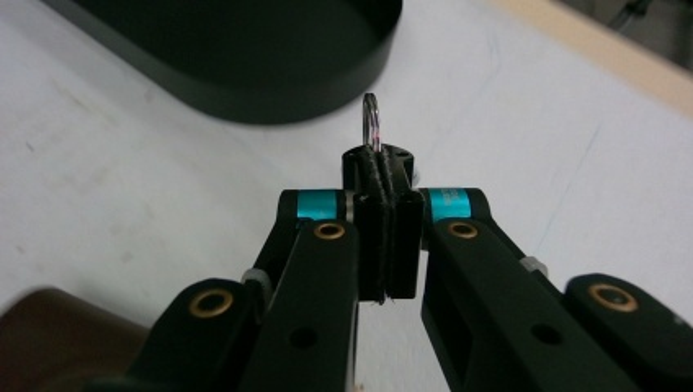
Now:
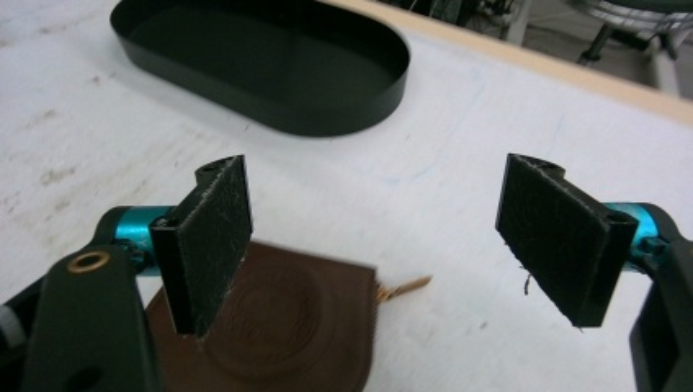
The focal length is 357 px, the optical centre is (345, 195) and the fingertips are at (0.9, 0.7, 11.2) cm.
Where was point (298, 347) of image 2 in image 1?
out of view
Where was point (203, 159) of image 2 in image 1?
[74, 144]
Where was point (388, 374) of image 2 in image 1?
out of view
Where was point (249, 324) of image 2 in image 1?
out of view
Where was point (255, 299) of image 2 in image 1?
out of view
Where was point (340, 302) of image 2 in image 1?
out of view
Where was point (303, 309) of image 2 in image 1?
out of view
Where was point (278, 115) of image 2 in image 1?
[191, 90]
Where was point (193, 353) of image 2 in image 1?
out of view
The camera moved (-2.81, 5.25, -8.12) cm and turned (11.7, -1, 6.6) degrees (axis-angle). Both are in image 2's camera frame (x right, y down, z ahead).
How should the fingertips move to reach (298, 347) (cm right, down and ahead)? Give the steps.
Match in image 1: out of view, so can't triangulate
Depth by eye ≈ 16.0 cm
Right of the camera = (x - centre x) * depth / focal length = (298 - 345) * 16.0 / 357 = -2.1 cm
Down from the camera = (y - centre y) * depth / focal length = (347 - 195) * 16.0 / 357 = 6.8 cm
Offset = (right, down, depth) - fingertips = (-2.1, 6.8, 16.0) - (0.9, 0.7, 11.2) = (-3.0, 6.1, 4.8) cm
Between the fingers? no
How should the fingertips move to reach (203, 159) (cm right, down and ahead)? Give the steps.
Match in image 1: (74, 144)
Lens distortion: small
Corrected for the turn = (74, 144) rotated by (-11.7, 1, -6.6) degrees = (84, 248)
Shift in x = 84 - 203 = -119 px
Pixels from centre = 84 - 345 = -261 px
Depth = (focal length * move right - pixels from centre * move ahead) / shift = (357 * (-2.81) - (-261) * (-8.12)) / (-119) = (-1003.17 - 2119.32) / (-119) = -3122.49 / (-119) = 26.2 cm
Right of the camera = (x - centre x) * depth / focal length = (203 - 345) * 26.2 / 357 = -10.4 cm
Down from the camera = (y - centre y) * depth / focal length = (159 - 195) * 26.2 / 357 = -2.6 cm
Offset = (right, down, depth) - fingertips = (-10.4, -2.6, 26.2) - (0.9, 0.7, 11.2) = (-11.3, -3.3, 15.0) cm
Between the fingers? no
